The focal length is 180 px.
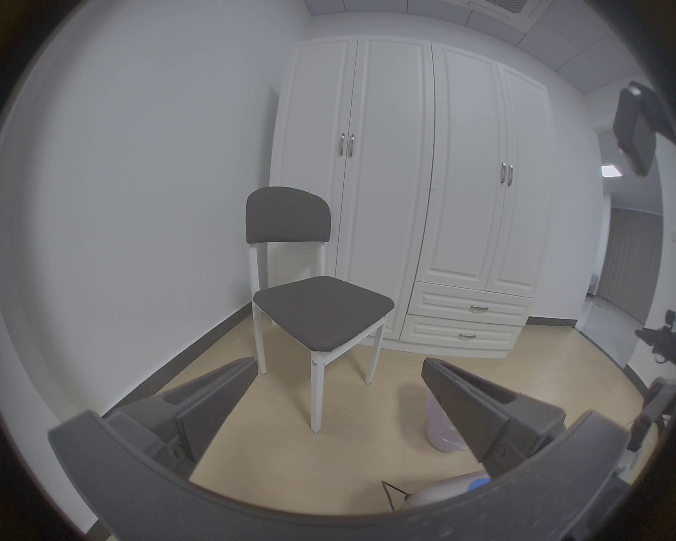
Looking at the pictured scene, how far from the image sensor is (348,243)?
34.61 inches

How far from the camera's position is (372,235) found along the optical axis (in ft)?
2.776

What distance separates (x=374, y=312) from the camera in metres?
0.548

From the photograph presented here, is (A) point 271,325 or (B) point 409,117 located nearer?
(B) point 409,117

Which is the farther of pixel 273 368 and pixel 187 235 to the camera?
pixel 273 368

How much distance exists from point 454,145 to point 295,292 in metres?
0.948

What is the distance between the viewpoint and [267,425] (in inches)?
20.30

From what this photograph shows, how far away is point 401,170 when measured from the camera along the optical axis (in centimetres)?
73.6

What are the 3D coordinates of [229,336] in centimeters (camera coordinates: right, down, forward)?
(-64.7, 38.7, 95.8)

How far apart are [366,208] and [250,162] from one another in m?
0.780

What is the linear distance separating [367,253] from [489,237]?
2.039 ft

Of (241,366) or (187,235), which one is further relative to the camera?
(187,235)

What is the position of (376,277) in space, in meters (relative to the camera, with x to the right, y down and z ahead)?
(0.191, 0.026, 0.899)

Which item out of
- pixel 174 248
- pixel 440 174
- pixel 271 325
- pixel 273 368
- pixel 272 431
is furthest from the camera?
pixel 271 325

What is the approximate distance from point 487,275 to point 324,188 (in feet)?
3.070

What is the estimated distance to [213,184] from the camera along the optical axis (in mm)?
737

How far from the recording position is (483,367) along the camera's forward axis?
83.0 cm

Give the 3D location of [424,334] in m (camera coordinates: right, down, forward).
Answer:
(0.486, 0.349, 0.932)

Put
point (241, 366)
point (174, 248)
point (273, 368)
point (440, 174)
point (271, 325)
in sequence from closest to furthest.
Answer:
point (241, 366), point (174, 248), point (440, 174), point (273, 368), point (271, 325)

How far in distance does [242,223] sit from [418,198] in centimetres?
98.3

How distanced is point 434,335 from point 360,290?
1.909 ft

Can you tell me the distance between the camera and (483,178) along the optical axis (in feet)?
2.160

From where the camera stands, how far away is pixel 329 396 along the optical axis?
0.687m
